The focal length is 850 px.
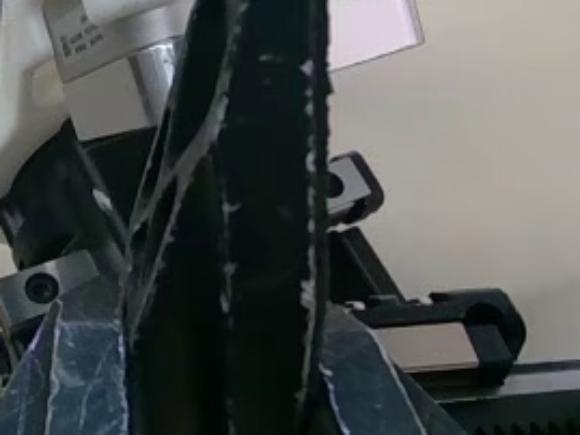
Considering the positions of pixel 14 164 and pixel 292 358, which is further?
pixel 14 164

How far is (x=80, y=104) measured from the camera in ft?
0.405

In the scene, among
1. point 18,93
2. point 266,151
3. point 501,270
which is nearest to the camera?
point 266,151

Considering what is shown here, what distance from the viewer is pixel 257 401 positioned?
68mm

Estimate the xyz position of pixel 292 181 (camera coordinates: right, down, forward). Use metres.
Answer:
(0.000, -0.003, 0.063)

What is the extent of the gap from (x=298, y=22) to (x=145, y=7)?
4.8cm

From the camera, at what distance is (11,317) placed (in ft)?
0.447

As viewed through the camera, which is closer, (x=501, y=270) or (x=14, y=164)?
(x=14, y=164)

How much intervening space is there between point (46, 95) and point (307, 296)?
0.292ft

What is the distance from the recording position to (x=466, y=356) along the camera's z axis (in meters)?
0.122

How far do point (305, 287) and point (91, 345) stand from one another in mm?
19

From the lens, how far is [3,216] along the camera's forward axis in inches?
6.37

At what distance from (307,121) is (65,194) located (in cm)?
9.5

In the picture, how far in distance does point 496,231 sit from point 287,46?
0.179 meters

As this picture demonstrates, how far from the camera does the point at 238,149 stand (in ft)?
0.204

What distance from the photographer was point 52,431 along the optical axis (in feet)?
0.205

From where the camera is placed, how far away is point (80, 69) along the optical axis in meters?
0.120

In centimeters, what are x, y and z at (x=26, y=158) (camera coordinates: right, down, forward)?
(-4.9, -1.1, 15.5)

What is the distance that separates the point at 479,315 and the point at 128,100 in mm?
60

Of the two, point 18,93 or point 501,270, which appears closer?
point 18,93

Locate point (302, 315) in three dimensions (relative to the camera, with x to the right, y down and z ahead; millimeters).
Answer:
(1, 8, 66)

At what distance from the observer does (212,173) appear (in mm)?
62

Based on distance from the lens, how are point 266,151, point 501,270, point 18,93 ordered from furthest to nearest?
point 501,270, point 18,93, point 266,151
